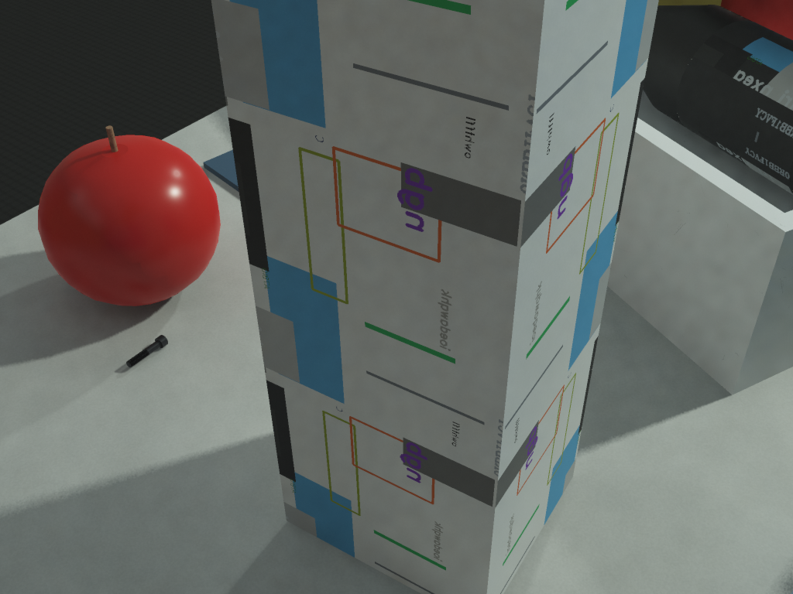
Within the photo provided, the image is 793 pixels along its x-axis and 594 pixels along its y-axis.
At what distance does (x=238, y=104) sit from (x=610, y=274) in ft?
0.744

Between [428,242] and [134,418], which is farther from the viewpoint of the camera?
[134,418]

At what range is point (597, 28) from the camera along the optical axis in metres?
0.172

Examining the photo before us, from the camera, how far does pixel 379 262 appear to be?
0.660 feet

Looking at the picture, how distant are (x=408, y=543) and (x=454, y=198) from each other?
12.4 cm

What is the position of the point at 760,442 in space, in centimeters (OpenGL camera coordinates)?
(12.9, -5.2, -32.0)

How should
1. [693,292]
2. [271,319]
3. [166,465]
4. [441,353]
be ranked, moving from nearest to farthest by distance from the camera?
[441,353], [271,319], [166,465], [693,292]

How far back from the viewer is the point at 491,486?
22.5 cm

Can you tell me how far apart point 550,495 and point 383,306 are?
11.1cm

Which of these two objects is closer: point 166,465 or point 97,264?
point 166,465

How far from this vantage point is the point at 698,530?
0.959ft

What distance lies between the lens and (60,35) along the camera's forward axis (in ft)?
7.488

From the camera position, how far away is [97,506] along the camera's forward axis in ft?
0.991

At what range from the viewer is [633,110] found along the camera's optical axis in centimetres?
21.5

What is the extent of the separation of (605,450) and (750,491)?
0.049 m

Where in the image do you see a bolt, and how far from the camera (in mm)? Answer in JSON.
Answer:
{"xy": [148, 350], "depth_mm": 355}

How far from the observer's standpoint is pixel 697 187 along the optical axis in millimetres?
320

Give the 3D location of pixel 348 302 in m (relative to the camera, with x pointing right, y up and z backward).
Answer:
(-0.011, -0.001, -0.215)
